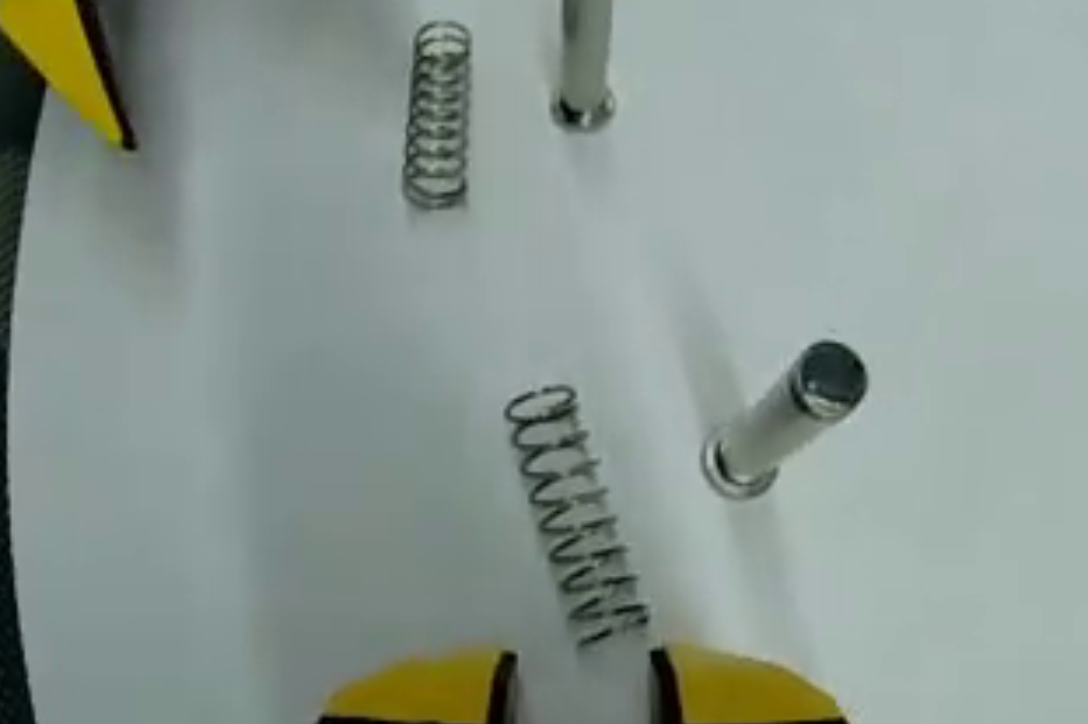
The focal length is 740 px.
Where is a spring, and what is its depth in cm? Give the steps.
Pixel: (585, 550)
Endpoints: (534, 389), (614, 632)
Span in pixels = √((614 − 534)² + (632 − 389)²) = 256 px
Physical span ≈ 5.4 cm
Distance from the camera = focal length × physical span / span in pixels = 740 × 5.4 / 256 = 15.6 cm
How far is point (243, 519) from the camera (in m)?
0.149
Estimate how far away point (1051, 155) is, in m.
0.187
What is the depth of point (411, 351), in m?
0.163
